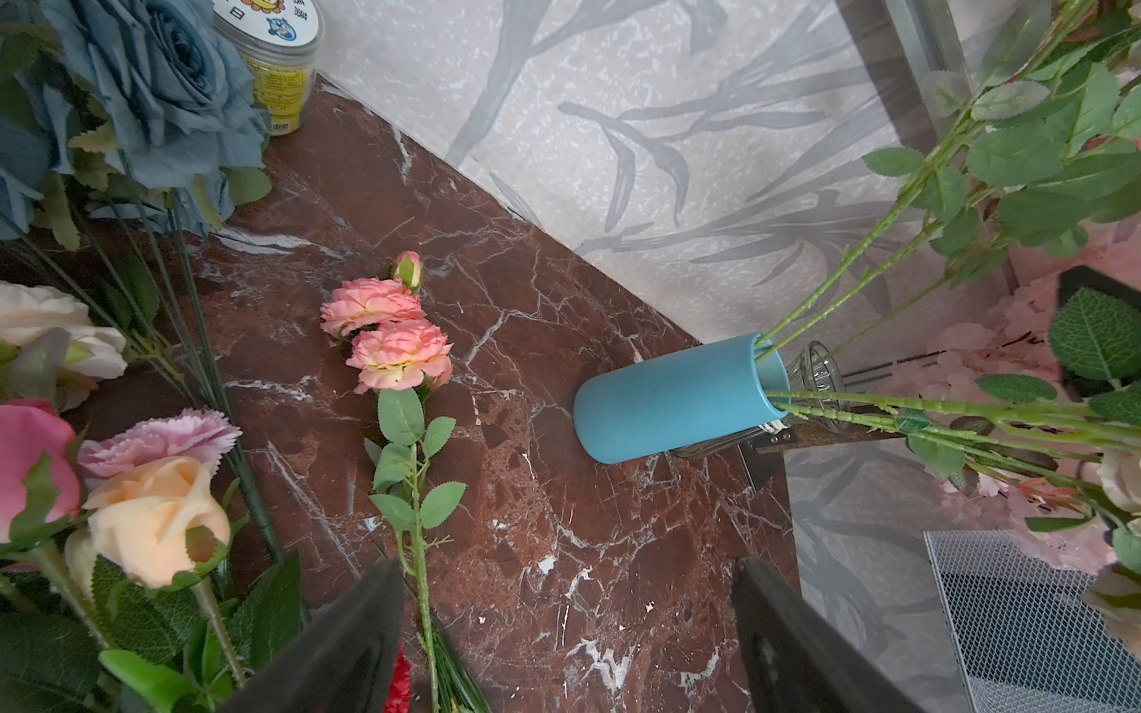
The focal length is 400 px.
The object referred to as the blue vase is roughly 21.9 centimeters long.
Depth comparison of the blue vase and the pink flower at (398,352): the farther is the blue vase.
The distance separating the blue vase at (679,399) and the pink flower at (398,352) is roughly 24.2 centimeters.
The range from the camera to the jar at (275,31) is 28.2 centimeters.
